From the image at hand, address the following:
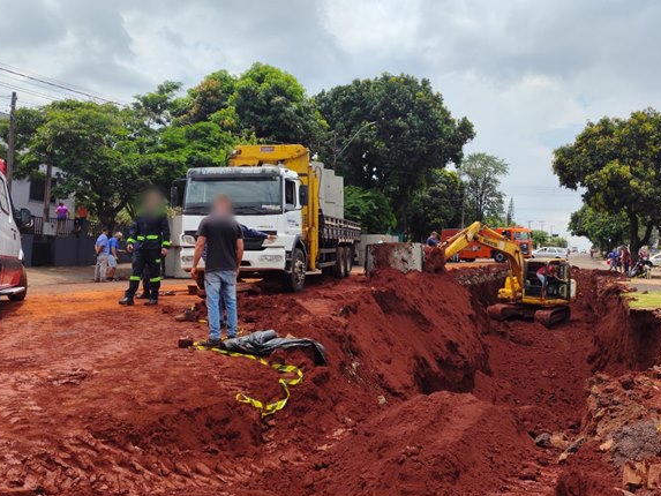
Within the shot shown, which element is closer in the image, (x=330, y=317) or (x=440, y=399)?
(x=440, y=399)

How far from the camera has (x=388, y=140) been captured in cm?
3558

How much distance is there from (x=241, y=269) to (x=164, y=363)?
5574 mm

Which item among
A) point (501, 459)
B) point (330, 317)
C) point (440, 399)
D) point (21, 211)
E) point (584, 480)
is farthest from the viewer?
point (21, 211)

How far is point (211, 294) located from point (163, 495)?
10.9 ft

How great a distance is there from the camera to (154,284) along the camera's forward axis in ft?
35.2

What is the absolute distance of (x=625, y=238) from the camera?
7008cm

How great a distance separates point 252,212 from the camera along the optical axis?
12.0 metres

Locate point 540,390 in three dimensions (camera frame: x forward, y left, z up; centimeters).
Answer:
(1270, -429, -291)

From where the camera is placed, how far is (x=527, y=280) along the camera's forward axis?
63.1ft

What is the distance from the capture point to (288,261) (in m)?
12.1

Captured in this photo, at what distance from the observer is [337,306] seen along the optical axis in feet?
35.5

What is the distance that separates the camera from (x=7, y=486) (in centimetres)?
374

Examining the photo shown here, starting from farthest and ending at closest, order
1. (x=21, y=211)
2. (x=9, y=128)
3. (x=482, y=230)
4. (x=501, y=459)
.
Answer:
(x=9, y=128) → (x=482, y=230) → (x=21, y=211) → (x=501, y=459)

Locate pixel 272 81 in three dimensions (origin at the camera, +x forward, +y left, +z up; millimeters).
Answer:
(26832, 2453, 7093)

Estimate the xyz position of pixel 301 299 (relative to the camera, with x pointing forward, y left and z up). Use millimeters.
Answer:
(11819, 544, -973)

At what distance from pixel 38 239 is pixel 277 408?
20.6 metres

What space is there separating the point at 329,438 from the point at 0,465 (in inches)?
117

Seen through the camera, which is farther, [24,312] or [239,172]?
[239,172]

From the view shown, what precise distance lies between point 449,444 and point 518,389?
333 inches

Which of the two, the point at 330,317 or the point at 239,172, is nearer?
the point at 330,317

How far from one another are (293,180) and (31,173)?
1577cm

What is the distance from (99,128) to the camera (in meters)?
22.0
